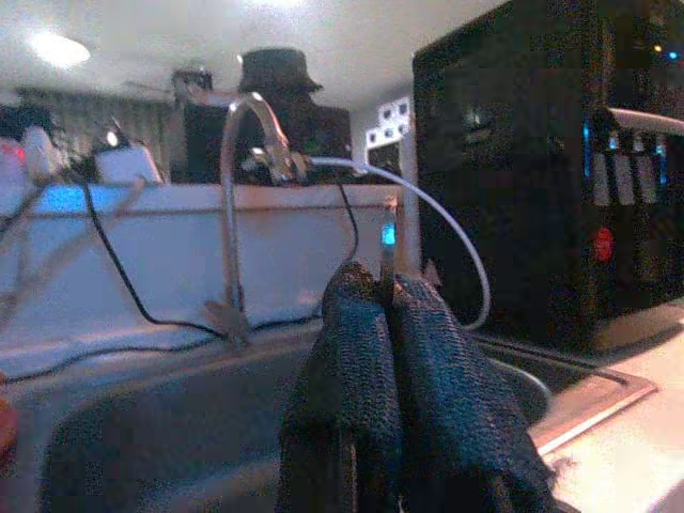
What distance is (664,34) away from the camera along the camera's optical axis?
529mm

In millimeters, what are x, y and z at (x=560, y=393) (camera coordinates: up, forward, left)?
(-131, 426, -218)

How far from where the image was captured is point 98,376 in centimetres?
51.7

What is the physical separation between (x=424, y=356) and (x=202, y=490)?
1.839 feet

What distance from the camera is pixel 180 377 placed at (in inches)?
21.10

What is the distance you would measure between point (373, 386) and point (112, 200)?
57.3 cm

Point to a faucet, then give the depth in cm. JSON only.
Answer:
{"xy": [228, 166], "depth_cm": 58.1}

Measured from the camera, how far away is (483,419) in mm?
59

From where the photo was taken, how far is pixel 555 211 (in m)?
0.54

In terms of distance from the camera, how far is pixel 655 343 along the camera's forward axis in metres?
0.56

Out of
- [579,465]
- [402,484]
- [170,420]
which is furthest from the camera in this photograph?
[170,420]

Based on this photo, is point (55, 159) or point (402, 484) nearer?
point (402, 484)

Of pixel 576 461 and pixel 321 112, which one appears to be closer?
pixel 576 461

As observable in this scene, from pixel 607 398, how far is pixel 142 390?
49.9 centimetres

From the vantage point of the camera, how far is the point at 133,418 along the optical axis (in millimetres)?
496

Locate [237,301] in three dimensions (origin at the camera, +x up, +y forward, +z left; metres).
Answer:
(-0.058, 0.612, 0.146)

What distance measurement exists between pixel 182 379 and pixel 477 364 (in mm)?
535

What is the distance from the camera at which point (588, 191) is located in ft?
1.67
